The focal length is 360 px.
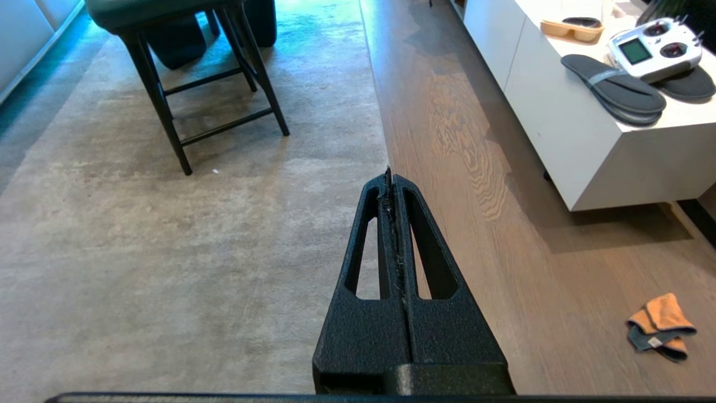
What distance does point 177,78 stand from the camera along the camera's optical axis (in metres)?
1.78

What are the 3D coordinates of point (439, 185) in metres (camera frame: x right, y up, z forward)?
(0.281, 0.077, 1.267)

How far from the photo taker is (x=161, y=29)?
1.63 m

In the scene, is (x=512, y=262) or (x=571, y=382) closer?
(x=571, y=382)

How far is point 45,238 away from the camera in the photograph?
3.988 ft

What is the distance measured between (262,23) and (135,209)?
1105mm

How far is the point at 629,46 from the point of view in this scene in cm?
91.8

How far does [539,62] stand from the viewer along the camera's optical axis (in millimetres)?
1117

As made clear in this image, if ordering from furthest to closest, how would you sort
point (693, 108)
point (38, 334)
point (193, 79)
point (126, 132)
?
point (193, 79) > point (126, 132) > point (38, 334) > point (693, 108)

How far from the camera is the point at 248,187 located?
1306mm

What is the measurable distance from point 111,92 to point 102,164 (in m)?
0.54

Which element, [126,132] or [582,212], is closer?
[582,212]

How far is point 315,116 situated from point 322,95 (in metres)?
0.15

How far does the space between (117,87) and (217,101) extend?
1.867 ft

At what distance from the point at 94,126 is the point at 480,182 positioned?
1641mm

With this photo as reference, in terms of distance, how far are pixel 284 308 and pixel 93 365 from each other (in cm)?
51.5

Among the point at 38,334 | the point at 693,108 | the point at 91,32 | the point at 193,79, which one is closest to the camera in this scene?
the point at 693,108

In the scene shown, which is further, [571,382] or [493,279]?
[493,279]

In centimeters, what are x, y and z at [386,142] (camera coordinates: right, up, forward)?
(10.7, 25.3, 141.4)

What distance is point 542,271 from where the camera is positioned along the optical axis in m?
1.04

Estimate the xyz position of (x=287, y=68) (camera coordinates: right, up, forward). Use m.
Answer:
(-0.351, 0.682, 1.778)

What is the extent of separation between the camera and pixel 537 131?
1.19 metres

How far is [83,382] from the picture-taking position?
3.046ft
